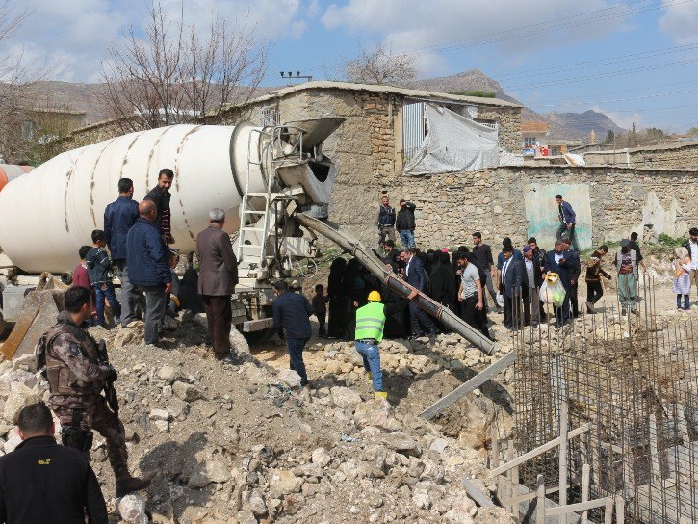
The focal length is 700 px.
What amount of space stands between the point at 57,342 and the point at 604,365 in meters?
6.20

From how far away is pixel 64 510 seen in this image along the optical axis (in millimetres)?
3444

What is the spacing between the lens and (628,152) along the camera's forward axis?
25753 millimetres

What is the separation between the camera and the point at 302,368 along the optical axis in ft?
26.9

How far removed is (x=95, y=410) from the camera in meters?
4.91

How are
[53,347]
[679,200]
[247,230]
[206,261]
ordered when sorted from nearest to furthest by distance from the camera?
[53,347] < [206,261] < [247,230] < [679,200]

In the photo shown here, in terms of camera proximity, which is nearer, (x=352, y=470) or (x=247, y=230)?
(x=352, y=470)

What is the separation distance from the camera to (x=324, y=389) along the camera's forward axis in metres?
7.90

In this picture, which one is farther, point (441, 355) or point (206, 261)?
point (441, 355)

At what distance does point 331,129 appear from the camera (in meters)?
9.12

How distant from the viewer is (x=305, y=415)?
680cm

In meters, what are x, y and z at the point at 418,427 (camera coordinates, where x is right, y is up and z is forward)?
(0.79, -1.86, 7.87)

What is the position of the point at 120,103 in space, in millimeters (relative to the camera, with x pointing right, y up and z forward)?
(-6264, 4366, 19541)

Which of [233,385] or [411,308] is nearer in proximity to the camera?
[233,385]

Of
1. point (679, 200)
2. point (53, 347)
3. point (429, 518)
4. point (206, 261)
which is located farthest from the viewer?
point (679, 200)

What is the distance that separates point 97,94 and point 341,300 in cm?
1584

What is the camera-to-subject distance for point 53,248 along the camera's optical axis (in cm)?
1034

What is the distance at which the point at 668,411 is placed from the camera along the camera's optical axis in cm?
882

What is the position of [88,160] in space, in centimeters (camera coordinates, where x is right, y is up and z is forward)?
(-360, 141, 986)

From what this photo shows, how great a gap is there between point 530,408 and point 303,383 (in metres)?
2.66

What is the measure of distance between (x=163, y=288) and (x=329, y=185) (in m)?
3.19

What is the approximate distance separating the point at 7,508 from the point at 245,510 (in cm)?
234

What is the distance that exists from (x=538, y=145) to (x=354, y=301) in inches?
900
